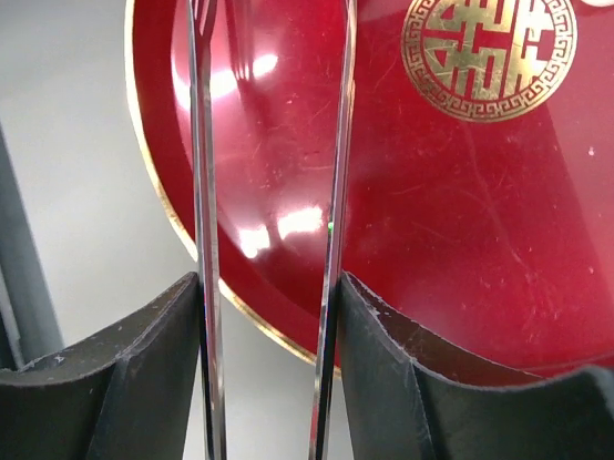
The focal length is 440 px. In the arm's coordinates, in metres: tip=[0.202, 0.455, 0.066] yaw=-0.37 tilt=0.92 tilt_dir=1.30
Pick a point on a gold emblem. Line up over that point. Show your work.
Gold emblem: at (490, 33)
Going straight down, the gripper lands at: (283, 274)
Error right in the image ≈ 0.088 m
Error up in the image ≈ 0.102 m
Image right, in the arm's axes = (cos(yaw), sin(yaw)) = (cos(-0.37), sin(-0.37)) = (0.932, -0.362)
Image up, in the arm's axes = (-sin(yaw), cos(yaw)) = (0.362, 0.932)
Move = error right · image right + error up · image up = 0.088 · (0.932, -0.362) + 0.102 · (0.362, 0.932) = (0.119, 0.063) m
Goal = tip + move = (0.202, 0.455) + (0.119, 0.063) = (0.321, 0.518) m
Length of the move = √(0.119² + 0.063²) = 0.135 m
Lined up before the move (within 0.02 m)? 0.135 ≥ 0.02, so no
